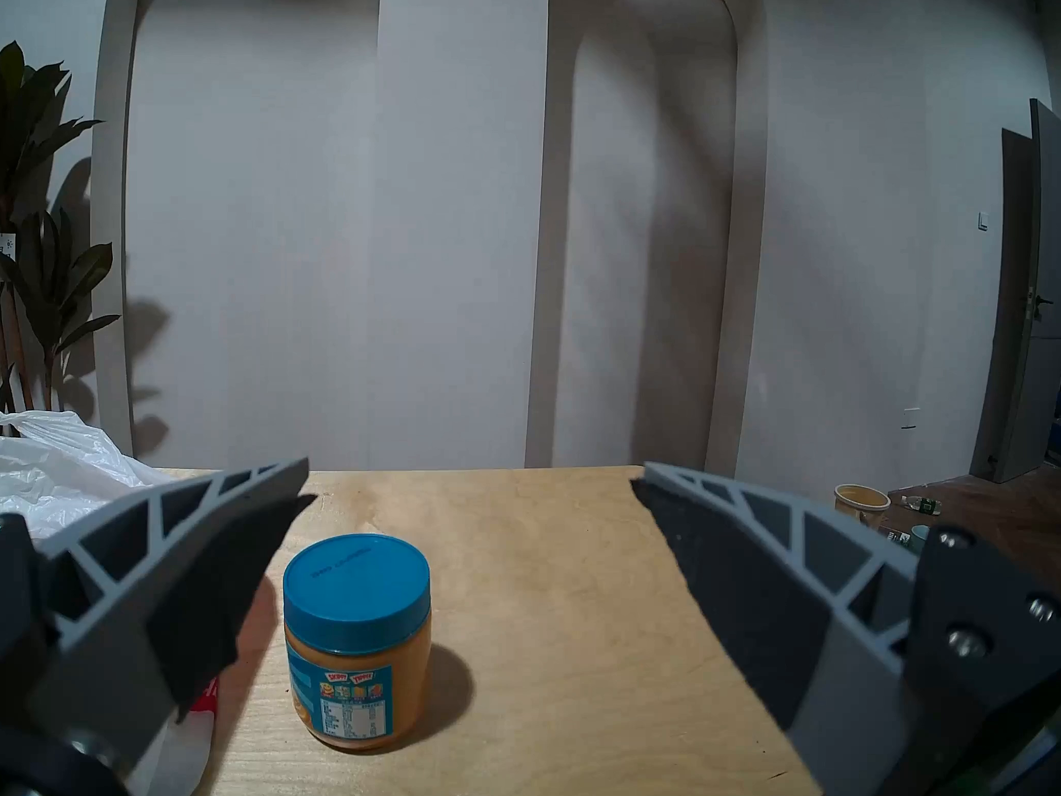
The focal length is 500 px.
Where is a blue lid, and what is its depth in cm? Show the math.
Position in the image: (356, 594)
Opposite edges: (283, 596), (430, 591)
Span in pixels = sqrt((430 - 283)**2 + (596 - 591)**2) = 147 px
Actual span ~ 7.0 cm
Depth = focal length * actual span / span in pixels = 500 * 7.0 / 147 = 23.8 cm
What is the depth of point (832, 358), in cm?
174.4
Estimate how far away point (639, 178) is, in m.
1.740
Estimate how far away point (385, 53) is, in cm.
136.6
